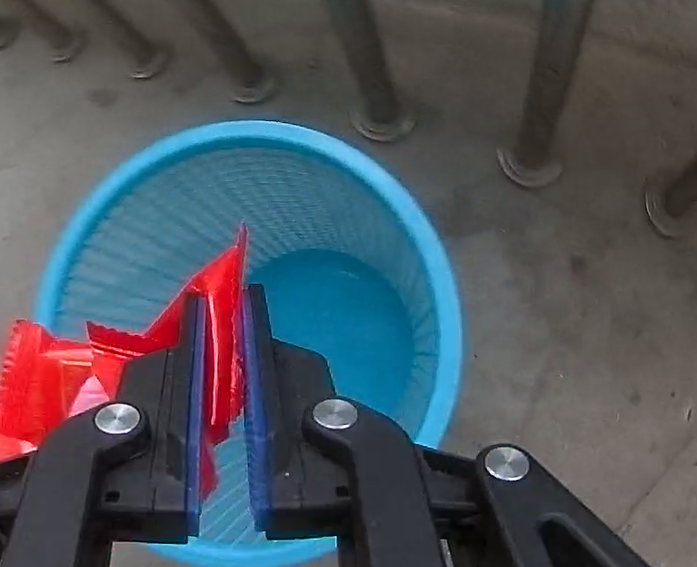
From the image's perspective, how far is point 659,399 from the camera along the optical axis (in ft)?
1.43

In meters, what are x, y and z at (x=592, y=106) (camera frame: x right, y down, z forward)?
(0.242, -0.153, 0.484)

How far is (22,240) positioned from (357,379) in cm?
44.6

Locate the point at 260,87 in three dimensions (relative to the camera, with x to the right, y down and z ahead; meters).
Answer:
(-0.090, -0.206, 0.559)

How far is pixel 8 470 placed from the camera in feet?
0.22

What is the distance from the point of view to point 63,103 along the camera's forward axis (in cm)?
62.1

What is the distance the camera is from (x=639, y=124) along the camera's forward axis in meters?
0.47

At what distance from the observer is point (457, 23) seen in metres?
0.52

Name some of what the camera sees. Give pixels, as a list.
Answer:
- red plastic wrapper (39, 382)

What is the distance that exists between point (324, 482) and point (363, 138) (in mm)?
487

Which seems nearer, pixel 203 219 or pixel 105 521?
pixel 105 521

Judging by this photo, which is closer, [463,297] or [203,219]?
[203,219]

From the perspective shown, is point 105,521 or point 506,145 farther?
point 506,145

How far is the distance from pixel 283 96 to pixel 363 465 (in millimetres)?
534

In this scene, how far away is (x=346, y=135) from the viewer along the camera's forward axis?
53.7cm

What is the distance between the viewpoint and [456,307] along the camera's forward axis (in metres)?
0.27

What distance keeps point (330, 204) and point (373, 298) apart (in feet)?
0.37

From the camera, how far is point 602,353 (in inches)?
17.81
